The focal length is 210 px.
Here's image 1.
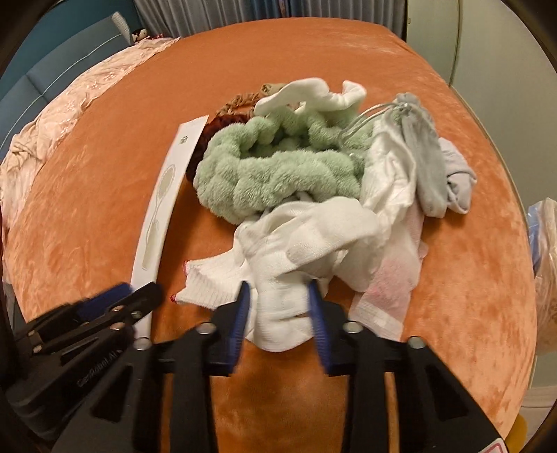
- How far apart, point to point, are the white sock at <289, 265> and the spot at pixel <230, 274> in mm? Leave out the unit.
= 67
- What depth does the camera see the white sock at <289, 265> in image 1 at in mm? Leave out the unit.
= 104
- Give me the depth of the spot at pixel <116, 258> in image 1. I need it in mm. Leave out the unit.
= 188
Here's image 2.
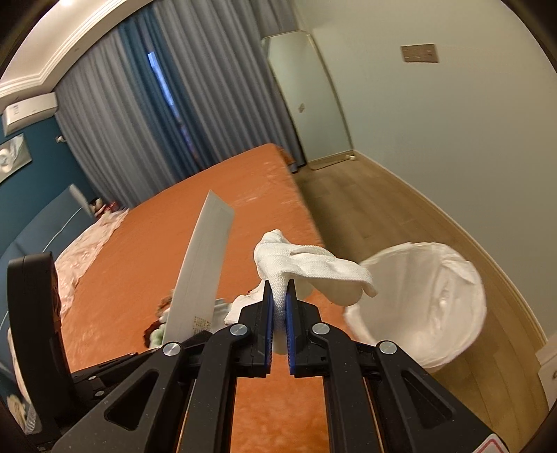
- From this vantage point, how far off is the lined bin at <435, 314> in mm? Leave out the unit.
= 377
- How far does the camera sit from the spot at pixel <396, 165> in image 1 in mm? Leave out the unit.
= 111
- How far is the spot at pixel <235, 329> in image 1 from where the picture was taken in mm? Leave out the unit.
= 79
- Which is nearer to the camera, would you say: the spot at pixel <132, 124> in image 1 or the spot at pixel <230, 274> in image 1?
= spot at pixel <230, 274> in image 1
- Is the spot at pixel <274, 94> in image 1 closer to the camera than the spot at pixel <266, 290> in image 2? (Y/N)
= N
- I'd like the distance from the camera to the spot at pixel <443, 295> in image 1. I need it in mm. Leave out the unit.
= 133
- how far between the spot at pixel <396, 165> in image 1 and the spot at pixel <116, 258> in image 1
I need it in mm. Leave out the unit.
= 271
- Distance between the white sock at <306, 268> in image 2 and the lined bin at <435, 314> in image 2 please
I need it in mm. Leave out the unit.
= 463
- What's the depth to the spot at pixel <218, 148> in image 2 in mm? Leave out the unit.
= 1890
